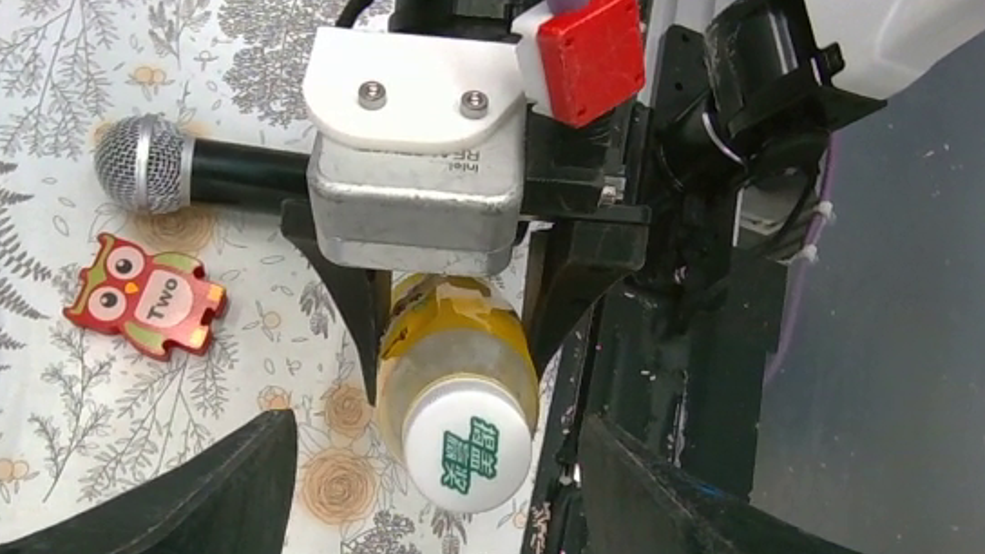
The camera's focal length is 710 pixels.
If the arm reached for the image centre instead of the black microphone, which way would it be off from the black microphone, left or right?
right
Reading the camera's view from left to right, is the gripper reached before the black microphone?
no
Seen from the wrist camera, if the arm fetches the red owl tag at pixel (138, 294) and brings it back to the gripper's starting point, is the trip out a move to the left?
yes
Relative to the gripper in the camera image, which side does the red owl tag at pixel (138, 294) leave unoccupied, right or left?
right
